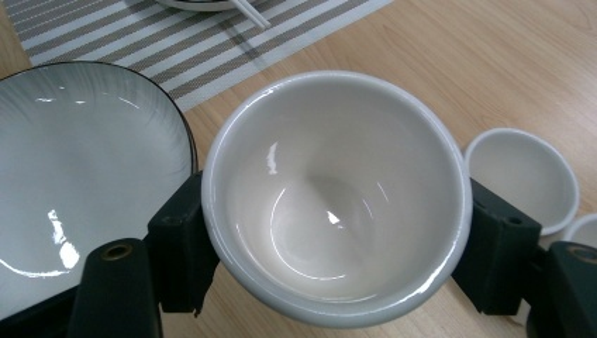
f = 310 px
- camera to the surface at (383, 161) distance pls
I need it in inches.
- Approx. 3.5 inches
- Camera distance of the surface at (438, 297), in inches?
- Approx. 8.1 inches
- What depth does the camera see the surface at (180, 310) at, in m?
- Approx. 0.071 metres
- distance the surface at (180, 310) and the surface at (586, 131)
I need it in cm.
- Approx. 33.6 centimetres
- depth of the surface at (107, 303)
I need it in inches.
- Approx. 2.0 inches
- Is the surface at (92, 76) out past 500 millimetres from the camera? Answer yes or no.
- No
